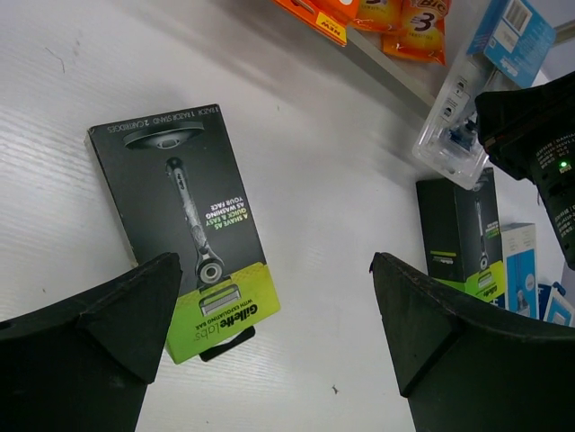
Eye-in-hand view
**Let me know the depth of the surface at 455,212. [cm] Format: JSON**
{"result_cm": 43.5}

**What distance separates the surface at 233,242 from the camera, in cm? Format: JSON**
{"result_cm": 28.0}

**Check: the surface at 238,238 nearer than 10 centimetres to camera? Format: JSON**
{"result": false}

**Which is nearer in depth, the surface at 303,290 or the surface at 490,379? Format: JSON**
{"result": "surface at 490,379"}

**Camera distance of the surface at 245,403, in cm? Format: JSON**
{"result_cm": 34.8}

